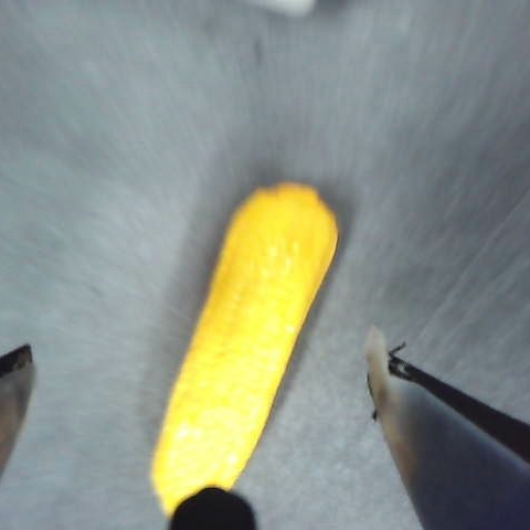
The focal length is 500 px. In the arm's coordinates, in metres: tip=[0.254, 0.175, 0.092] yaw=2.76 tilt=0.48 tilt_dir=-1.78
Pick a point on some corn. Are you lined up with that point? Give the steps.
Corn: pixel (251, 337)
Spot straight below the gripper: (217, 344)
Error right in the picture ≈ 0.014 m
Error up in the picture ≈ 0.003 m
Picture right, in the arm's axes = (cos(yaw), sin(yaw)) = (cos(2.76), sin(2.76)) = (-0.928, 0.372)
Picture up, in the arm's axes = (-sin(yaw), cos(yaw)) = (-0.372, -0.928)
Move = error right · picture right + error up · picture up = 0.014 · (-0.928, 0.372) + 0.003 · (-0.372, -0.928) = (-0.014, 0.002) m
New position = tip + move = (0.254, 0.175) + (-0.014, 0.002) = (0.240, 0.177) m
Distance to move = √((-0.014)² + 0.002²) = 0.014 m
Lined up (within 0.02 m)? 0.014 < 0.02, so yes
